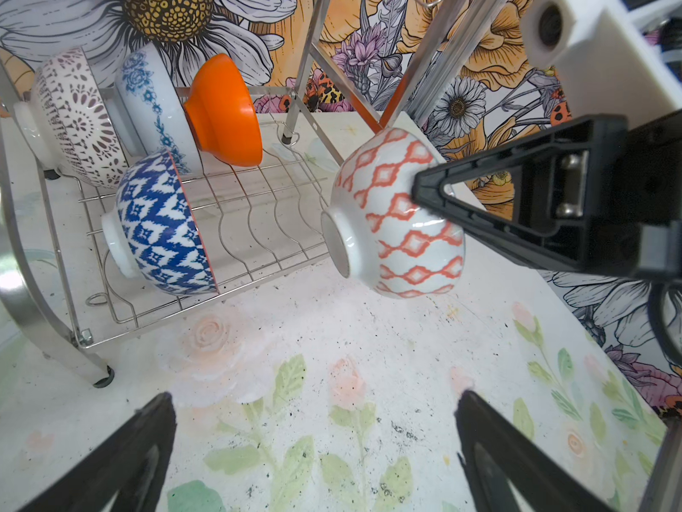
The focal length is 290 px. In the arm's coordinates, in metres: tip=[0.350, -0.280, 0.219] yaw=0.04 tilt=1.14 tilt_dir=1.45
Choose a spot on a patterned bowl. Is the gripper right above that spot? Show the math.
Patterned bowl: at (397, 239)
Where the gripper would land: (239, 455)
Error right in the image ≈ 0.050 m
Error up in the image ≈ 0.083 m
Image right, in the arm's axes = (cos(yaw), sin(yaw)) = (cos(0.04), sin(0.04)) = (0.999, 0.040)
Image up, in the arm's axes = (-sin(yaw), cos(yaw)) = (-0.040, 0.999)
Move = error right × image right + error up × image up = 0.050 × (0.999, 0.040) + 0.083 × (-0.040, 0.999) = (0.047, 0.085) m
Goal = tip + move = (0.350, -0.280) + (0.047, 0.085) = (0.397, -0.195) m
Distance to move = √(0.047² + 0.085²) = 0.097 m
Lined up (within 0.02 m)? 0.097 ≥ 0.02, so no
